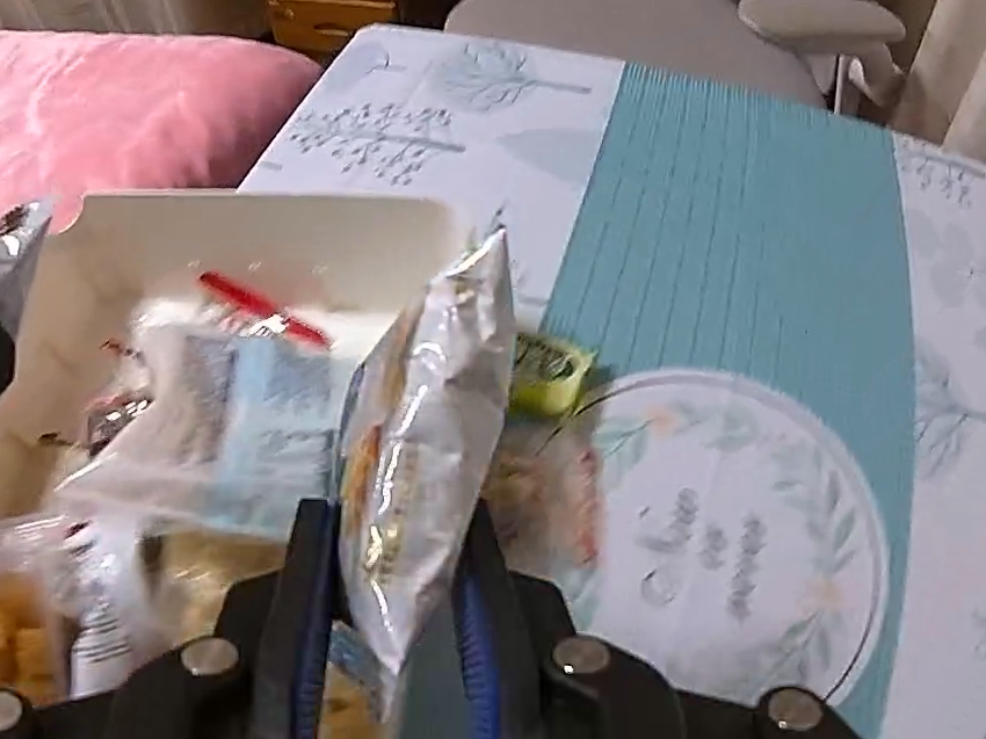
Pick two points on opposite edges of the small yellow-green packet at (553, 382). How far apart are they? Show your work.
Physical size ~ 4.4 cm
Edges: (549, 421), (558, 337)
Apparent size = sqrt((558 - 549)**2 + (421 - 337)**2) = 84 px
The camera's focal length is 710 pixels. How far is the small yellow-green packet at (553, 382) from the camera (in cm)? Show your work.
Distance from the camera = focal length * physical size / apparent size = 710 * 4.4 / 84 = 37.2 cm
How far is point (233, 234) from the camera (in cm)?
37.4
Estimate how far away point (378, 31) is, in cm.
58.5
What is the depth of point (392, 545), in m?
0.096
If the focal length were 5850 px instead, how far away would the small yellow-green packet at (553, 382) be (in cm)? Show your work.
Distance from the camera = focal length * physical size / apparent size = 5850 * 4.4 / 84 = 306.4 cm
